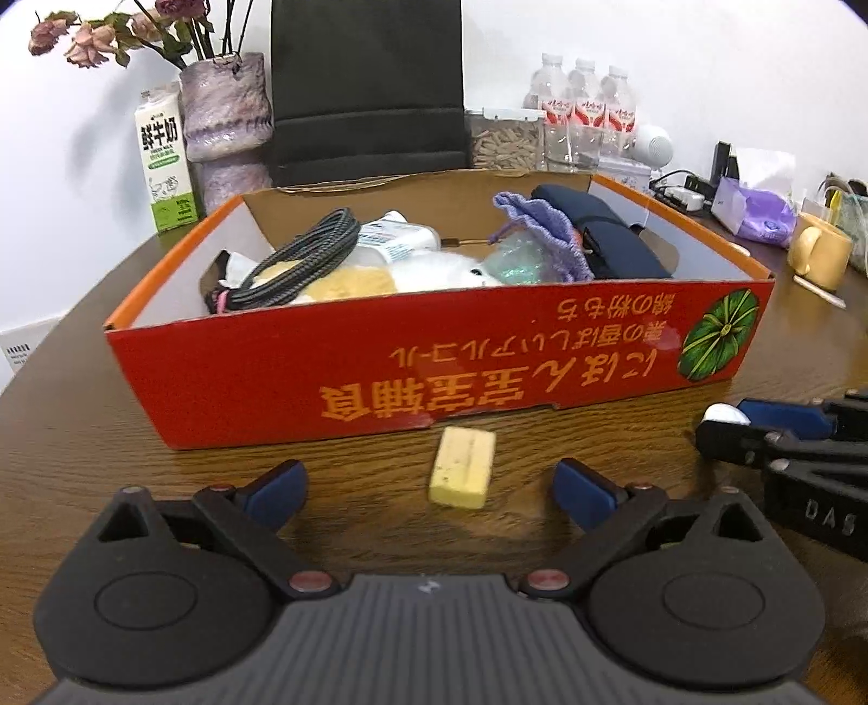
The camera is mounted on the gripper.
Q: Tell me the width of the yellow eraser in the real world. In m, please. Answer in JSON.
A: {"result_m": 0.022}
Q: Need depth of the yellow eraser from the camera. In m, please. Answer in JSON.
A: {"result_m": 0.148}
